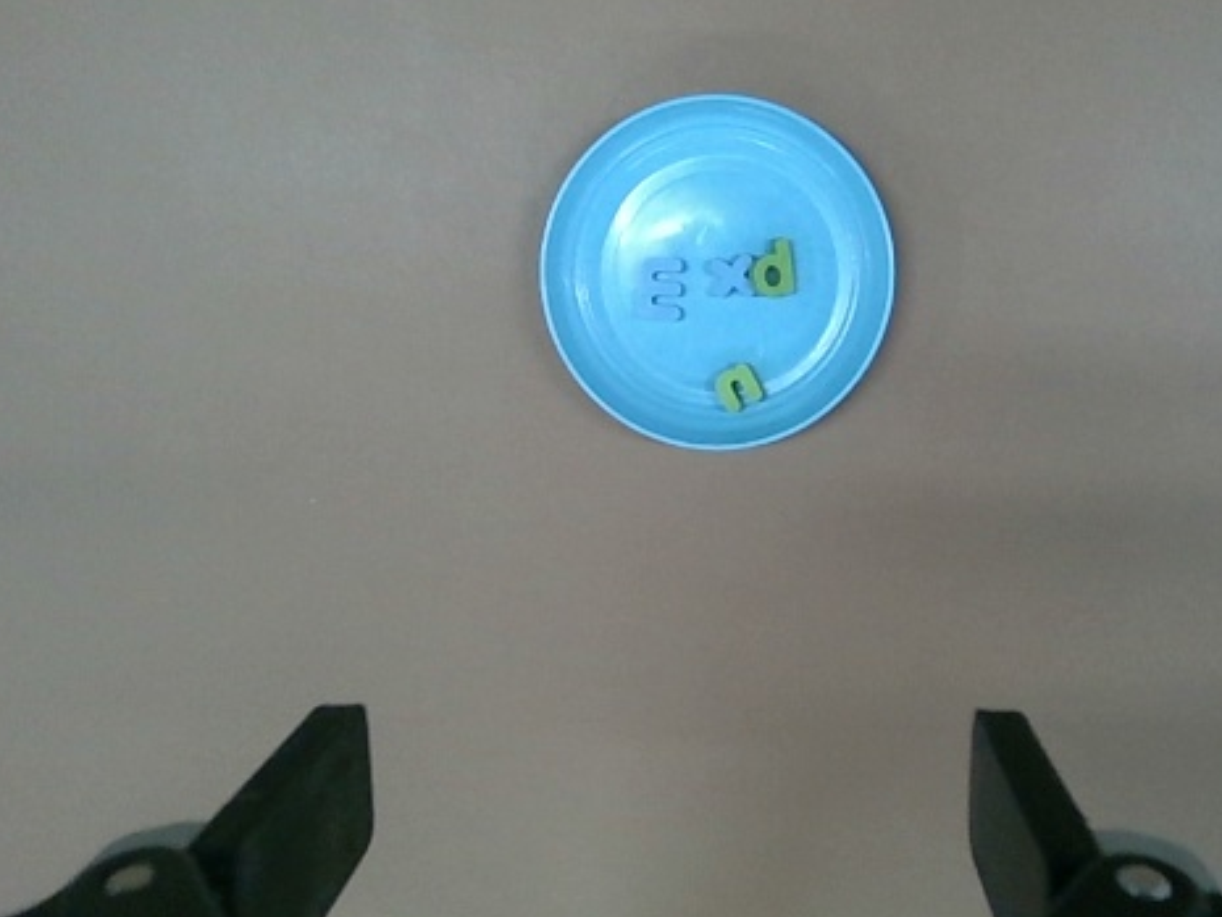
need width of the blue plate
About 19.8 cm, judging by the image.
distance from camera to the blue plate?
Around 58.8 cm.
